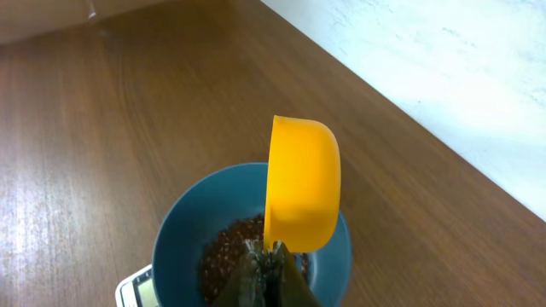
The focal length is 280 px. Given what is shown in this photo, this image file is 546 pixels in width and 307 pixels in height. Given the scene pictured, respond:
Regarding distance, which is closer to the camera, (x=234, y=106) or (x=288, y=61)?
(x=234, y=106)

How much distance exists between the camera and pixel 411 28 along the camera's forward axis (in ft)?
1.314

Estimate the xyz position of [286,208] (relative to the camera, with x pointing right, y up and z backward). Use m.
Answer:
(0.006, -0.021, -0.105)

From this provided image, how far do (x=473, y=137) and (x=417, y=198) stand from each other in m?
0.118

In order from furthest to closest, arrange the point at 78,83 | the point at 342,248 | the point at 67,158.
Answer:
the point at 78,83 > the point at 67,158 > the point at 342,248

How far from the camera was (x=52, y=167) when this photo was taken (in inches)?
16.98

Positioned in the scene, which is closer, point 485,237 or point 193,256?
point 193,256

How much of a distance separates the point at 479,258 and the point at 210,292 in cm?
30.6

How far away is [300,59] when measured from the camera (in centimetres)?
58.3

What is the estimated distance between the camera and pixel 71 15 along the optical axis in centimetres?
70.7

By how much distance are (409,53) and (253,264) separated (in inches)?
17.60

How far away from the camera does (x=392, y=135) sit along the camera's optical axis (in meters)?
0.442

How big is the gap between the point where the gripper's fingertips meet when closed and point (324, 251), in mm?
190

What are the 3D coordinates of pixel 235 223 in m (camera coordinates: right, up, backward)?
(-0.039, -0.079, -0.315)

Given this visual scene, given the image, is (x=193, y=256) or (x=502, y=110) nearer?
(x=193, y=256)

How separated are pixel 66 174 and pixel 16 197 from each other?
0.068 meters

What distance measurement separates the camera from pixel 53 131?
481 millimetres

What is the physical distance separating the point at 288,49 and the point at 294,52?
1.7 cm

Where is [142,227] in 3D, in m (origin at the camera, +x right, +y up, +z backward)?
(-0.167, -0.097, -0.361)

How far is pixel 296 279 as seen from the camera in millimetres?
66

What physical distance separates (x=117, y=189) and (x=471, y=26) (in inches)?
20.13

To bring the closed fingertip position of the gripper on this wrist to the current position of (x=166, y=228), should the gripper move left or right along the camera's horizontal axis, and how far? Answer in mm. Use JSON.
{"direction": "left", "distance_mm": 95}

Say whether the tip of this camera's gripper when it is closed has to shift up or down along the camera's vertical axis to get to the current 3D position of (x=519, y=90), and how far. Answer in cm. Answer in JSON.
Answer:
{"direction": "up", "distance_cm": 10.5}

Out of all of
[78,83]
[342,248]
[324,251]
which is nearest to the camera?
[342,248]

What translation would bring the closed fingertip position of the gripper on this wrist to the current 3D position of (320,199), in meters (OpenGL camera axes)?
(0.019, 0.017, -0.013)

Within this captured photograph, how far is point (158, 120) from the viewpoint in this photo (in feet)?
1.592

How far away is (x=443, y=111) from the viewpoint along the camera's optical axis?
1.338 ft
